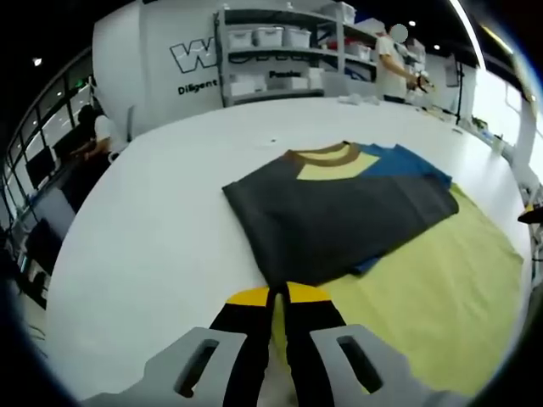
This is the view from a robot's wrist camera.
Let me know how far beyond the white table at 153,220 the brown collar at 322,153 sits along the viewing direction.
94 mm
What's the z-distance of the surface at 405,247 from the camera?
136 mm
Range to the surface at 162,144?
437 mm
Would you say the blue sleeve at 416,166 or the surface at 194,114 is farther from the camera?
the surface at 194,114
In this picture, how far from the camera is the surface at 393,327?
84 mm
depth of the surface at 310,164
253 mm
How far away does the surface at 364,257 sit from the point where this was shot?
129 mm
Estimate the real-world distance between the surface at 405,247 and the white table at 153,220.
284 mm
